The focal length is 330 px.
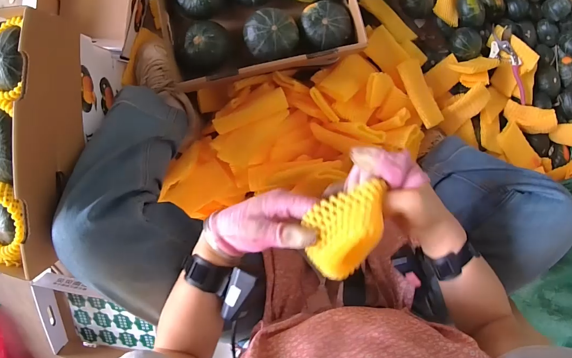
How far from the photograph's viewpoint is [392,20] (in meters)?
0.630

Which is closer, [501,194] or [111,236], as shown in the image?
[111,236]

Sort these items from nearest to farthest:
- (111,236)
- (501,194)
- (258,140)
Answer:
(111,236), (501,194), (258,140)

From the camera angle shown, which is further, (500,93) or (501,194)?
(500,93)

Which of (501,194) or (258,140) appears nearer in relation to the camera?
(501,194)

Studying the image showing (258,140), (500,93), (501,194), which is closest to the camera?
(501,194)

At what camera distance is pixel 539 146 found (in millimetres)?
653

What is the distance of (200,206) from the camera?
0.621 metres

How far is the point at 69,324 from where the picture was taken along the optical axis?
73.4 cm

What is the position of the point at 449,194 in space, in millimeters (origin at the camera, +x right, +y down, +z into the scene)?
(307, 35, 569)

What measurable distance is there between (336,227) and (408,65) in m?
0.448

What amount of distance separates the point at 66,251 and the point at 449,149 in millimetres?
675

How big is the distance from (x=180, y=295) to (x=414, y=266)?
279mm

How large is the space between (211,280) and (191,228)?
0.300 feet

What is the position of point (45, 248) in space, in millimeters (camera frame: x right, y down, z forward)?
(-306, 99, 338)

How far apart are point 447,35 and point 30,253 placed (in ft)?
2.904

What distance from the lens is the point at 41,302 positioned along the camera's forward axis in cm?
66.2

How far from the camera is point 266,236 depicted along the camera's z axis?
31.6 cm

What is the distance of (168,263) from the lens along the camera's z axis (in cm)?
36.7

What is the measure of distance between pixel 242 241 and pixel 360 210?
0.395 ft

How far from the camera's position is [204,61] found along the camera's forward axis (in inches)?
21.12

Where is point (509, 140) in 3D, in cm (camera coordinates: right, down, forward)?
(52.5, -7.3, 64.3)

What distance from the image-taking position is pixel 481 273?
1.044 feet
